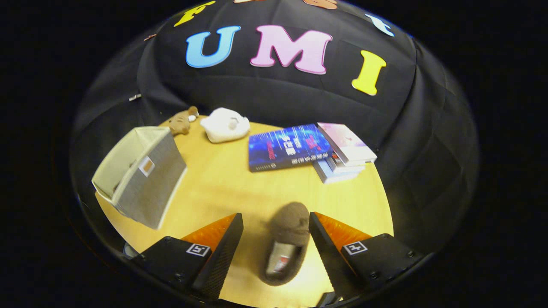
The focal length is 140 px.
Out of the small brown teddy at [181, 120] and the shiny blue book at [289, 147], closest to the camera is the shiny blue book.
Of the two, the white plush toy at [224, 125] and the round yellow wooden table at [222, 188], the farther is the white plush toy.
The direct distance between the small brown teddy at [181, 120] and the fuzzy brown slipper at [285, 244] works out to 713mm.
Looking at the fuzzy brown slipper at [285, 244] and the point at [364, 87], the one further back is the point at [364, 87].
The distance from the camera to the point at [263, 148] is 461mm.
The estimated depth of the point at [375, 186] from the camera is 442mm.
